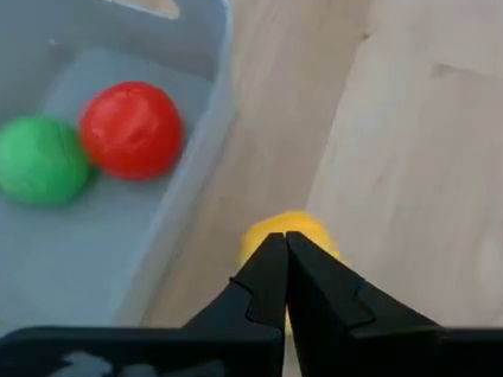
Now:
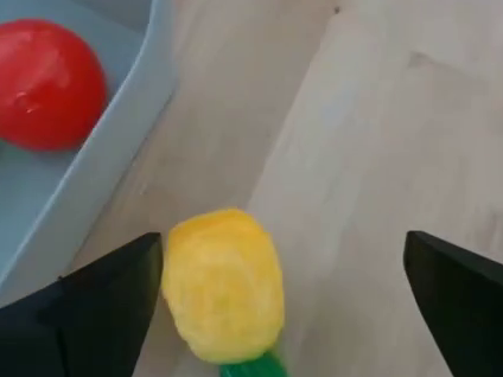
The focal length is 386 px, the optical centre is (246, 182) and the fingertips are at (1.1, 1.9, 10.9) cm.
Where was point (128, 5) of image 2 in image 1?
[194, 60]
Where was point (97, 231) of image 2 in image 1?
[187, 236]
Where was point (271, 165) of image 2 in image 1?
[322, 171]
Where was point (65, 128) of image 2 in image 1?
[156, 161]
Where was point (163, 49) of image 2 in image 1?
[228, 89]
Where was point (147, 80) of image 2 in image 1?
[217, 117]
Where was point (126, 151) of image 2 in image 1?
[203, 172]
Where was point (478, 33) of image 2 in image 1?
[496, 38]
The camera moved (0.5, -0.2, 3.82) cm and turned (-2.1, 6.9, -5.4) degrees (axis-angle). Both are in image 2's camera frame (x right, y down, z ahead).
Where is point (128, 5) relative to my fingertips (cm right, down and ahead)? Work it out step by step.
Same point in image 1: (194, 60)
Lens distortion: small
Corrected for the turn = (194, 60) rotated by (2.1, -6.9, 5.4) degrees = (158, 35)
Disparity in x = 158 - 128 = 30 px
Pixels from centre = 158 - 246 = -88 px
Depth = (focal length × move right - pixels from centre × move ahead) / disparity = (386 × 0.5 - (-88) × 3.82) / 30 = (193 - (-336.16)) / 30 = 529.16 / 30 = 17.6 cm
Right of the camera = (x - centre x) × depth / focal length = (128 - 246) × 17.6 / 386 = -5.4 cm
Down from the camera = (y - centre y) × depth / focal length = (5 - 182) × 17.6 / 386 = -8.1 cm
Offset = (right, down, depth) - fingertips = (-5.4, -8.1, 17.6) - (1.1, 1.9, 10.9) = (-6.5, -10.0, 6.7) cm
Would the fingertips close on that exact spot? no
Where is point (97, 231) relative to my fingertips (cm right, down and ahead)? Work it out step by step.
Same point in image 1: (187, 236)
Lens distortion: small
Corrected for the turn = (187, 236) rotated by (2.1, -6.9, 5.4) degrees = (134, 215)
Disparity in x = 134 - 97 = 37 px
Pixels from centre = 134 - 246 = -112 px
Depth = (focal length × move right - pixels from centre × move ahead) / disparity = (386 × 0.5 - (-112) × 3.82) / 37 = (193 - (-427.84)) / 37 = 620.84 / 37 = 16.8 cm
Right of the camera = (x - centre x) × depth / focal length = (97 - 246) × 16.8 / 386 = -6.5 cm
Down from the camera = (y - centre y) × depth / focal length = (231 - 182) × 16.8 / 386 = 2.1 cm
Offset = (right, down, depth) - fingertips = (-6.5, 2.1, 16.8) - (1.1, 1.9, 10.9) = (-7.6, 0.2, 5.9) cm
Would the fingertips close on that exact spot? no
